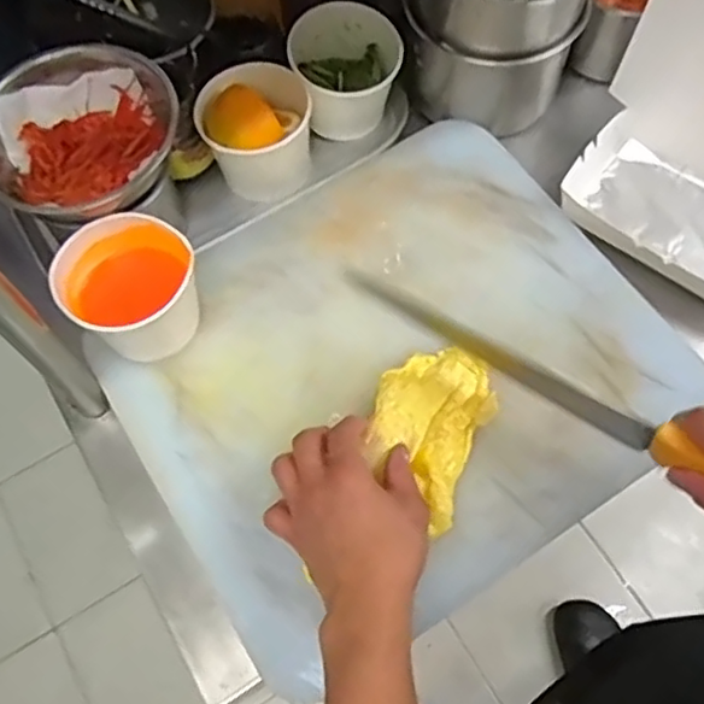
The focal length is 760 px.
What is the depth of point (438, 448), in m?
0.535
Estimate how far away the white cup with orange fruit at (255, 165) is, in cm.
64.8
